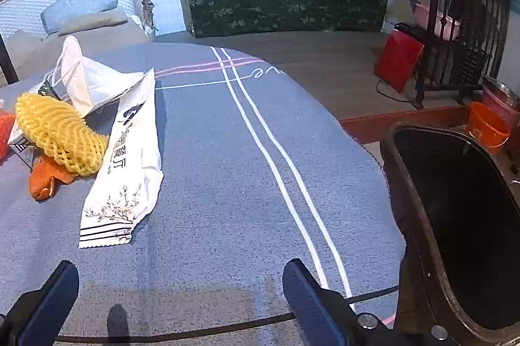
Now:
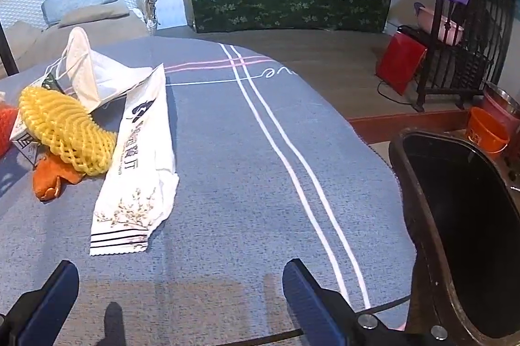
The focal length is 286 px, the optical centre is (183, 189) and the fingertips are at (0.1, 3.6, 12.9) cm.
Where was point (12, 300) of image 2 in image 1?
[9, 295]
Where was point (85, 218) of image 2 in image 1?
[76, 215]
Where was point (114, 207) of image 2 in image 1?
[103, 203]
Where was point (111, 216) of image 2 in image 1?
[98, 212]
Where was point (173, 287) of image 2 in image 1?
[154, 276]
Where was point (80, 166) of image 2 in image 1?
[72, 166]
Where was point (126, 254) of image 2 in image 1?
[111, 246]
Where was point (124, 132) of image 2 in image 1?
[115, 134]
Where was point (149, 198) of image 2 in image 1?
[135, 194]
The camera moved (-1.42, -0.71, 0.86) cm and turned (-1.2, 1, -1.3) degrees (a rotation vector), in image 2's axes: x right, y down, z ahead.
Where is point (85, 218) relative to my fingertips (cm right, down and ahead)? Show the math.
Match in image 1: (76, 215)
Lens distortion: too large to triangulate
Estimated depth: about 19.0 cm
Right of the camera: about -6.8 cm
Down from the camera: about 2.1 cm
From the fingertips = (right, down, depth) - fingertips = (-6.8, 2.1, 19.0) - (0.1, 3.6, 12.9) = (-6.9, -1.5, 6.1) cm
Is that point where the fingertips would close? no
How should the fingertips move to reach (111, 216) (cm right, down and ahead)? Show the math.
Match in image 1: (98, 212)
Lens distortion: small
Corrected for the turn = (98, 212) rotated by (1.2, -1, 1.3) degrees = (92, 204)
Shift in x = 92 - 111 = -19 px
Pixels from centre = 92 - 183 = -91 px
Depth = (focal length * move right - pixels from centre * move ahead) / shift = (286 * (-1.42) - (-91) * 0.86) / (-19) = (-406.12 - (-78.26)) / (-19) = -327.86 / (-19) = 17.3 cm
Right of the camera: about -4.5 cm
Down from the camera: about 1.7 cm
From the fingertips = (right, down, depth) - fingertips = (-4.5, 1.7, 17.3) - (0.1, 3.6, 12.9) = (-4.6, -1.9, 4.4) cm
Is that point where the fingertips would close? no
